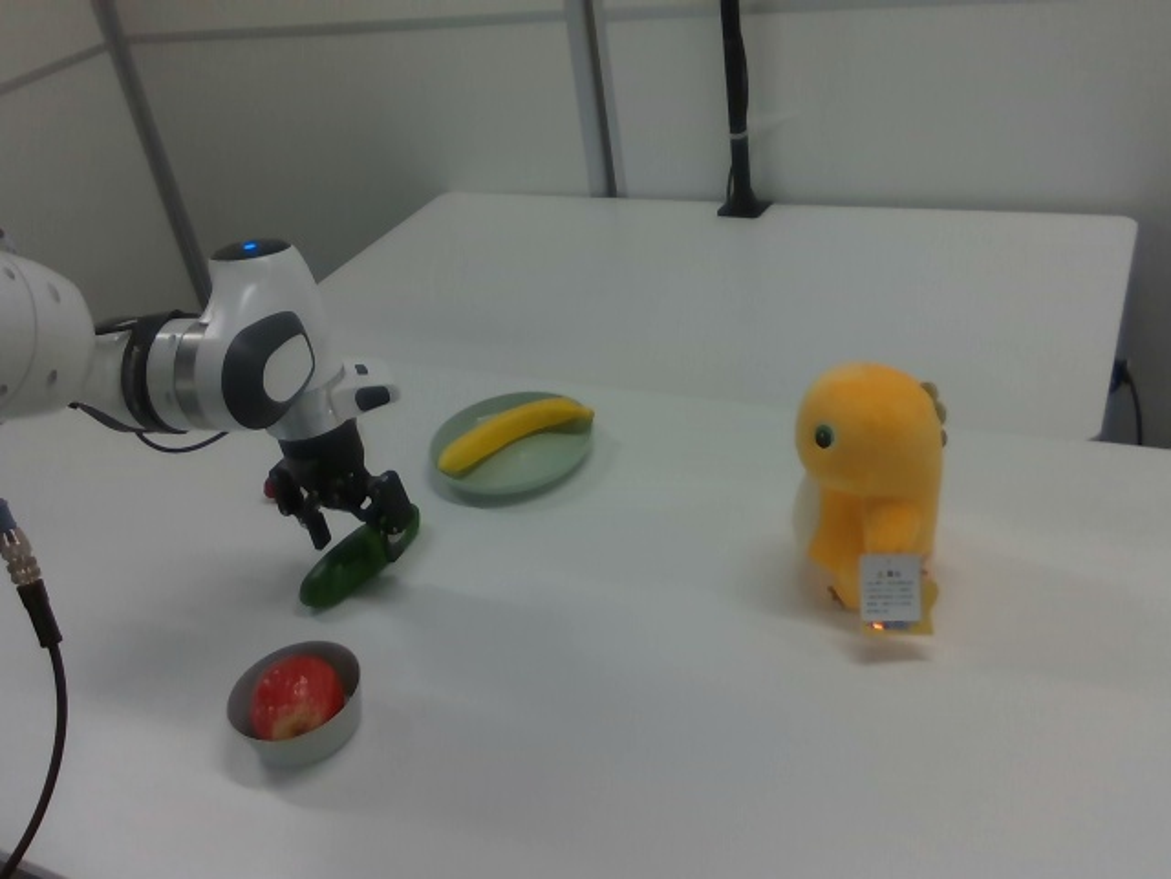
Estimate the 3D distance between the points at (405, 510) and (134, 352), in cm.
30.3
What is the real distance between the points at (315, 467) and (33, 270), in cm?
39.1
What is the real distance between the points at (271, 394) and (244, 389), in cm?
2.6
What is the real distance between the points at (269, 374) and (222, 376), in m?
0.040
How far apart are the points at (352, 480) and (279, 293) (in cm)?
21.2
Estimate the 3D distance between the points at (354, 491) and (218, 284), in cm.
25.1
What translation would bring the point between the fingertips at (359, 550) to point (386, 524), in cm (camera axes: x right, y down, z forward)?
3.8, -3.1, -5.5
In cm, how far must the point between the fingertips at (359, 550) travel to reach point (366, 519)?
7.5
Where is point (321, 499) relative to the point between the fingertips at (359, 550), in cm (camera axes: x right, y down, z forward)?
-3.0, -5.6, -4.2
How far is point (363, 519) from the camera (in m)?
1.099
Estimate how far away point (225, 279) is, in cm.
93.7
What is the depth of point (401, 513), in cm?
110.6
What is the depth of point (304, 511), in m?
1.139
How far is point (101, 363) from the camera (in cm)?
91.0
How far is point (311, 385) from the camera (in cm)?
101.3
